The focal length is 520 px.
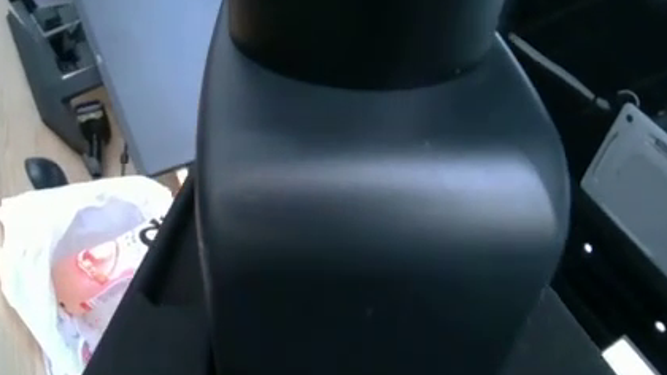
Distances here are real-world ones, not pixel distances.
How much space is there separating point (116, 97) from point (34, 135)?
7.99 inches

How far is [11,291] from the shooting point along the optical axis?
429mm

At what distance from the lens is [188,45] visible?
971mm

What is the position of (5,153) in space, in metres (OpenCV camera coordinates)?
(-0.389, -0.040, 0.585)

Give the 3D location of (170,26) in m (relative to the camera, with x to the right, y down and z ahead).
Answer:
(-0.313, -0.309, 0.970)

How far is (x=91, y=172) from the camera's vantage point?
967 millimetres

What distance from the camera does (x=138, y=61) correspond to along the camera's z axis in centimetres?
94.4

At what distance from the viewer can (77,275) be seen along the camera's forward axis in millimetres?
563

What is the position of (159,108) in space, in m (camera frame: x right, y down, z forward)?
(-0.320, -0.144, 0.933)

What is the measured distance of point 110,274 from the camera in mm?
572

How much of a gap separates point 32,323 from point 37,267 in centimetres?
6.4

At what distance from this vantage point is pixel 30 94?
0.809 metres

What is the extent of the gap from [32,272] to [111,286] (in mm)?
117

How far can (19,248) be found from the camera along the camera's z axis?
468 mm

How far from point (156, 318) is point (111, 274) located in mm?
549

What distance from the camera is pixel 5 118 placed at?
2.091 feet
